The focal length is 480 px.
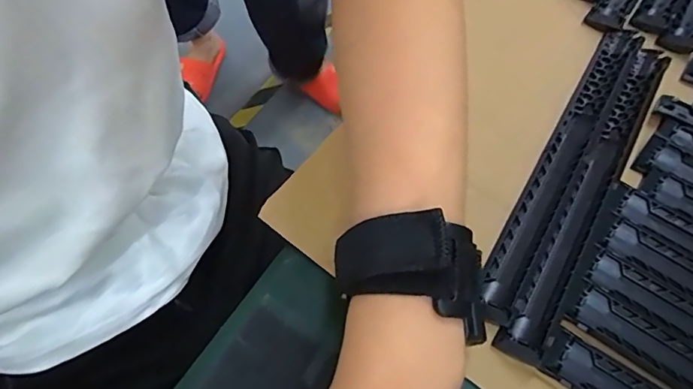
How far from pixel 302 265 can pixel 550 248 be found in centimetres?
14.0

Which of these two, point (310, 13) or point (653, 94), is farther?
point (310, 13)

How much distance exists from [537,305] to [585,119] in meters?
0.128

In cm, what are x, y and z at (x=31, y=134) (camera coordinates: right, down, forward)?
(-12.0, -2.3, 18.3)

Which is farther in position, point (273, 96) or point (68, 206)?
point (273, 96)

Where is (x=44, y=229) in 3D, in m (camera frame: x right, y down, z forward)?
(-0.138, 0.016, 0.220)

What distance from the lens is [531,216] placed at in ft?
0.912

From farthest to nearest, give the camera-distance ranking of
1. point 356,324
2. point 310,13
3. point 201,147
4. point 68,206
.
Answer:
point 310,13 > point 201,147 > point 68,206 > point 356,324

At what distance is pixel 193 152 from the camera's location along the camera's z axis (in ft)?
1.172

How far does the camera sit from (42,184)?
0.665 feet

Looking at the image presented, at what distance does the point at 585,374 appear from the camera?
238 millimetres

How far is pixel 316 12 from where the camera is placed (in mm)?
887

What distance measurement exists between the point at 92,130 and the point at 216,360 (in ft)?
0.438

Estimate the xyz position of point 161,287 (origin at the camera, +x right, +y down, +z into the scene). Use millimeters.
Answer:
(-121, 60, 314)

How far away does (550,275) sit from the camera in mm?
262

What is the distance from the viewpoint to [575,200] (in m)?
0.285

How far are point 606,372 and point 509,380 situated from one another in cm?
4.7

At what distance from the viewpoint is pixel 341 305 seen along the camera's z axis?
0.259m

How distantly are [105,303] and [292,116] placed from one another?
3.116 feet

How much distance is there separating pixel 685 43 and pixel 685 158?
0.330 ft

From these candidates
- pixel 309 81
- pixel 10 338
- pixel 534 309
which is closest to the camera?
pixel 534 309

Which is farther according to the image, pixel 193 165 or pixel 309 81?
pixel 309 81

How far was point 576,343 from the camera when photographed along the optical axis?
0.242 meters
